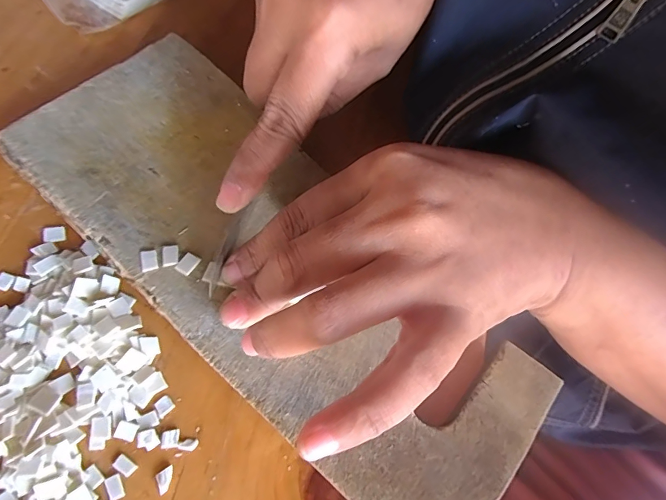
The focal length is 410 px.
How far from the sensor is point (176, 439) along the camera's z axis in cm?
16.9

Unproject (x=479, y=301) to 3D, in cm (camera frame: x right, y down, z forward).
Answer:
(4.7, 1.6, 13.0)

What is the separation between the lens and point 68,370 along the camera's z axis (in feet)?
0.581

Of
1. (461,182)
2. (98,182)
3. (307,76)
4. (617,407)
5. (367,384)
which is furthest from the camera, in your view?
(617,407)

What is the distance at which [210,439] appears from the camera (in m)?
0.170

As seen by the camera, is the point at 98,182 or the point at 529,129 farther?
the point at 98,182

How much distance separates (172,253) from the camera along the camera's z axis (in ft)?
0.606

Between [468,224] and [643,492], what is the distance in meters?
0.232

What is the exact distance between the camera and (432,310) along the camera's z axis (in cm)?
12.8

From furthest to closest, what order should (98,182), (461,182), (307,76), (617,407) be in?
1. (617,407)
2. (98,182)
3. (307,76)
4. (461,182)

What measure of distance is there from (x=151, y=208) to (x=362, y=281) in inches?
4.65

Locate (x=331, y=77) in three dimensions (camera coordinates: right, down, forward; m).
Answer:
(0.000, -0.069, 0.162)

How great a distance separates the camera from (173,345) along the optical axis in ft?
0.603

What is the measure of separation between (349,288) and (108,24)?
0.774 feet

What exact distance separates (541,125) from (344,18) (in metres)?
0.087

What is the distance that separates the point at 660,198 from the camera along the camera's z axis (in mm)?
134

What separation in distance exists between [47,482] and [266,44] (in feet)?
0.604

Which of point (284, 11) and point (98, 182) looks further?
point (98, 182)

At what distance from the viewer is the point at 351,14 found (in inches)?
5.91

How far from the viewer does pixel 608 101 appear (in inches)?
6.09

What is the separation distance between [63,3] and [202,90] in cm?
12.1

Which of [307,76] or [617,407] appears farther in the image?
[617,407]

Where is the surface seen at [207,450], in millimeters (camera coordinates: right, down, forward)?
(-50, 80, 168)
